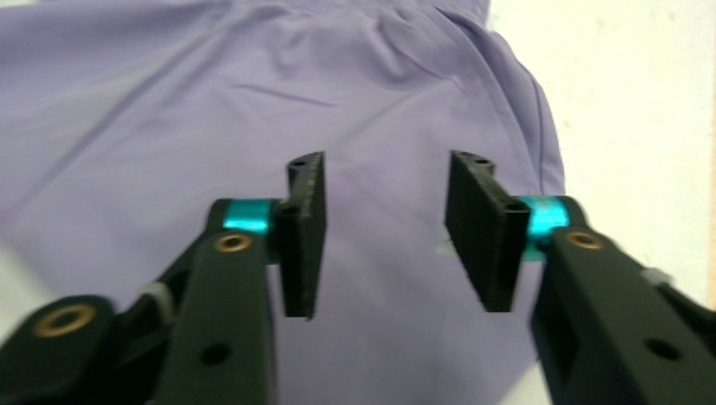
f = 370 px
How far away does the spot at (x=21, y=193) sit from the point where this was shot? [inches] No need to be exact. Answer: 7 in.
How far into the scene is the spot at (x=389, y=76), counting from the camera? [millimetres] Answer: 194 mm.
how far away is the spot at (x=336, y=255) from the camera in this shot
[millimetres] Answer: 154 mm.
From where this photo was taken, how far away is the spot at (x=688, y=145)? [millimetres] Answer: 177 mm.
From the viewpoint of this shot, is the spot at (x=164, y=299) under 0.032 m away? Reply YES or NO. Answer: NO.
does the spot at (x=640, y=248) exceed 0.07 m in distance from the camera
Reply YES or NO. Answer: YES.
